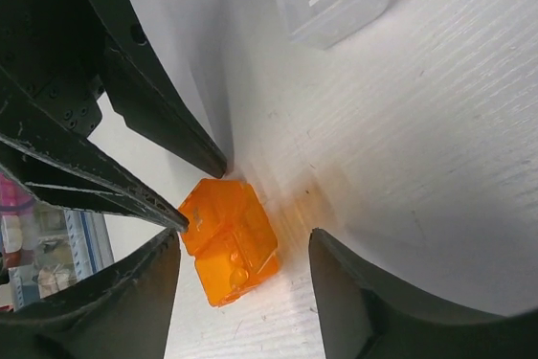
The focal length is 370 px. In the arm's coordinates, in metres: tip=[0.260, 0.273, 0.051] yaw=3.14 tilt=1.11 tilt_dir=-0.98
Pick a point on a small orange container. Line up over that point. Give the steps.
Small orange container: pixel (231, 238)
Spot straight below the gripper: (301, 227)
Error right in the image ~ -0.025 m
Error up in the image ~ -0.006 m
Image right, in the arm's axes = (cos(yaw), sin(yaw)) = (cos(3.14), sin(3.14)) = (-1.000, 0.002)
Image up, in the arm's axes = (-sin(yaw), cos(yaw)) = (-0.002, -1.000)
Move = error right * image right + error up * image up = -0.025 * (-1.000, 0.002) + (-0.006) * (-0.002, -1.000) = (0.025, 0.006) m
Goal = tip + move = (0.260, 0.273) + (0.025, 0.006) = (0.285, 0.279) m
Length of the move = sqrt(0.025**2 + 0.006**2) = 0.026 m
Lined up before moving (within 0.02 m)? 0.026 >= 0.02, so no
